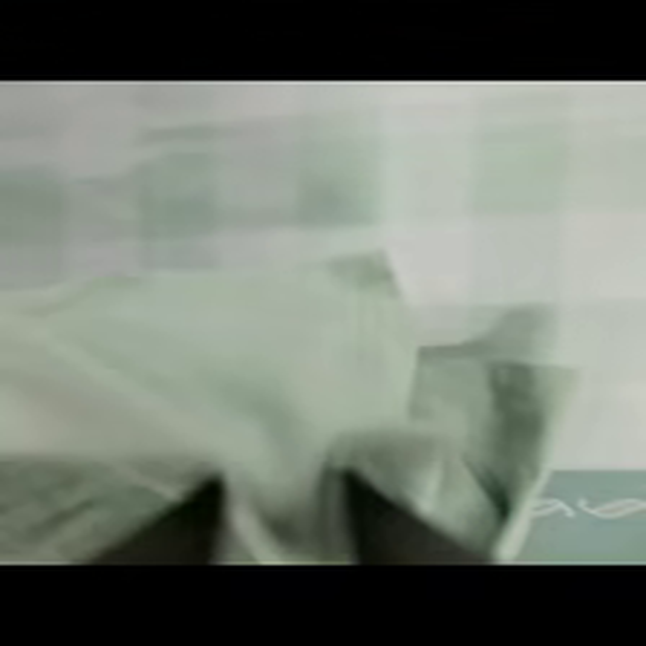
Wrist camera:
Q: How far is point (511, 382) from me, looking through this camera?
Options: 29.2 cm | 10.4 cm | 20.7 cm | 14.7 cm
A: 29.2 cm
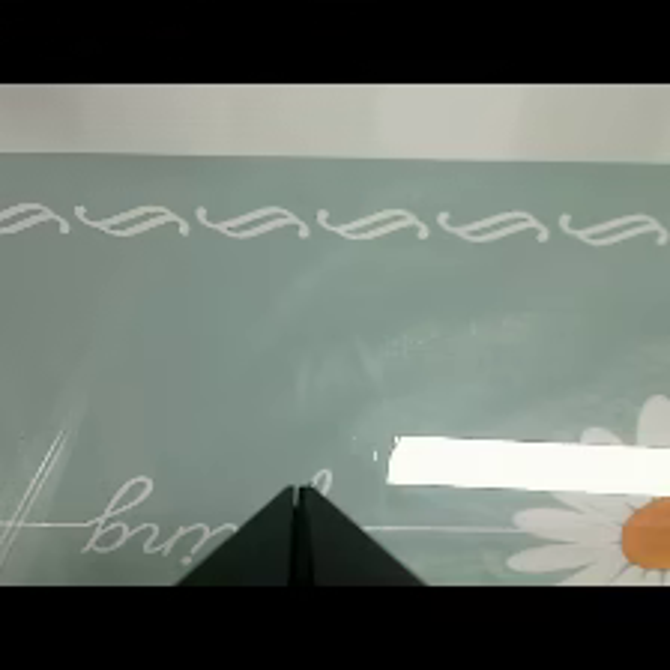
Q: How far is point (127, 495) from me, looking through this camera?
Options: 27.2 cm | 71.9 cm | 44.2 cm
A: 27.2 cm
